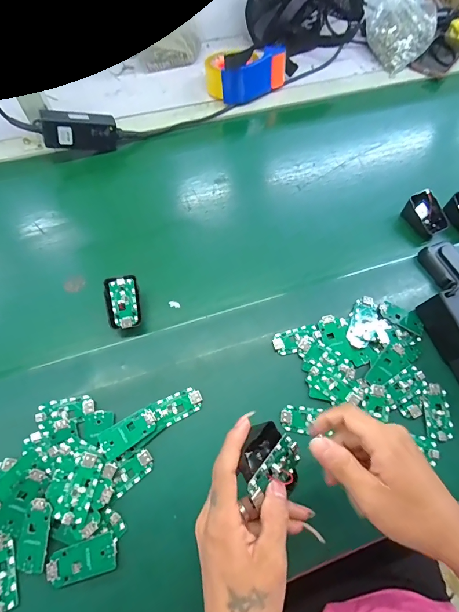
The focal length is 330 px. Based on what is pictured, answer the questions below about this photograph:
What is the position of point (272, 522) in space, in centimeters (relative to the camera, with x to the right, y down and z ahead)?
(3.3, 16.6, 25.4)

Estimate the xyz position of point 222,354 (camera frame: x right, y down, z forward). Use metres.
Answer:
(-0.009, 0.062, 0.422)

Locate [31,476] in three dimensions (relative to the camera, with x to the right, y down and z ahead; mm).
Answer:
(-209, 180, 349)

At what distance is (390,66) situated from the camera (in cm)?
72.4

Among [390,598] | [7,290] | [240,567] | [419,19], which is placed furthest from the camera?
[419,19]

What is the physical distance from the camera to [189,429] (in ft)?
1.27

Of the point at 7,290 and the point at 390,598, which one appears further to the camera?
the point at 7,290

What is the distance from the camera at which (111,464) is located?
0.36m

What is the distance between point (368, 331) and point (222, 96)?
52.8cm

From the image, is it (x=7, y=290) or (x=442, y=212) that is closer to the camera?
(x=442, y=212)

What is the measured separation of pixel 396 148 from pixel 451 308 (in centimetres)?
37.5

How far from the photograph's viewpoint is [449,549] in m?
0.24

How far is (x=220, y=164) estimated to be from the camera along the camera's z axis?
74.4 cm

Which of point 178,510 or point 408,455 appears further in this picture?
point 178,510

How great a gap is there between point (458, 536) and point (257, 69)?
735 mm

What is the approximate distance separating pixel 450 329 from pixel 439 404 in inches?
3.67

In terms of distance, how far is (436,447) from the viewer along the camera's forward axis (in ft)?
1.27

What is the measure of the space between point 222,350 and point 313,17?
0.86 meters

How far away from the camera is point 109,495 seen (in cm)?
34.8

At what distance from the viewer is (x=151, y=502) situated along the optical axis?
0.36 m

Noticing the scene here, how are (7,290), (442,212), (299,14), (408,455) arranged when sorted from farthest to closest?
(299,14), (7,290), (442,212), (408,455)

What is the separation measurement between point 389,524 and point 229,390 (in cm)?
20.7

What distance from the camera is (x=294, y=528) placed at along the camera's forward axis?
28.2 cm
